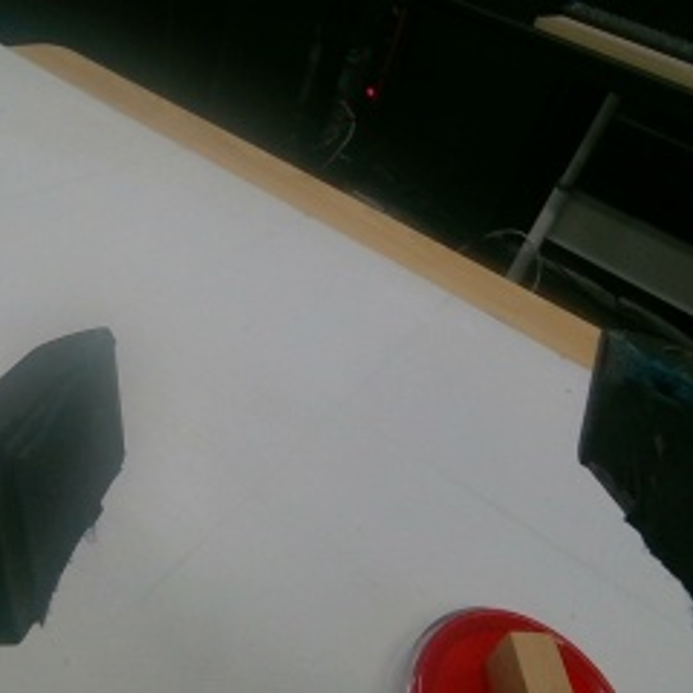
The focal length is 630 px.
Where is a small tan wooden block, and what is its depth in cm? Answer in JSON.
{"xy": [512, 665], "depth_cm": 18.9}
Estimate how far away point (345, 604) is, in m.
0.23
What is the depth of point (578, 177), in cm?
150.6
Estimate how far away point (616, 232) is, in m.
1.50
